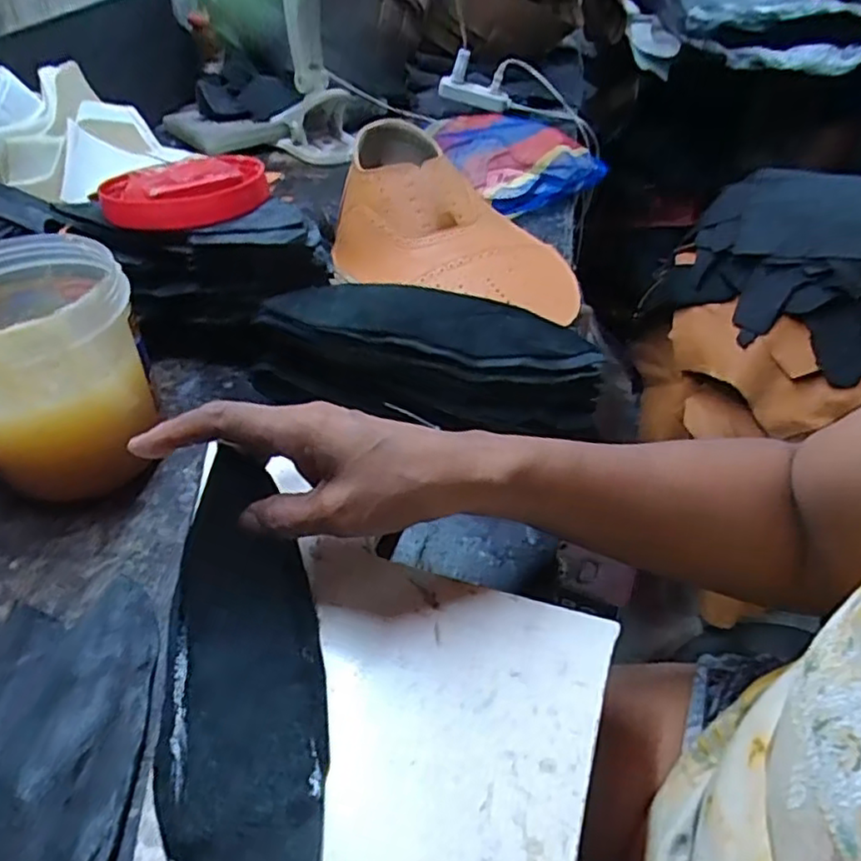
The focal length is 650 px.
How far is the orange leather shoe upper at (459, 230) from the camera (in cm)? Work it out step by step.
Edge pixels: (334, 241), (580, 291)
Real size ~ 23.7 cm
Apparent size = sqrt((580 - 334)**2 + (291 - 241)**2) = 251 px
Distance from the camera = focal length * real size / apparent size = 650 * 23.7 / 251 = 61.4 cm
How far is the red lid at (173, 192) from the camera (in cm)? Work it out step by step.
Edge pixels: (102, 215), (267, 176)
Real size ~ 12.5 cm
Apparent size = sqrt((267 - 102)**2 + (215 - 176)**2) = 170 px
Distance from the camera = focal length * real size / apparent size = 650 * 12.5 / 170 = 47.8 cm
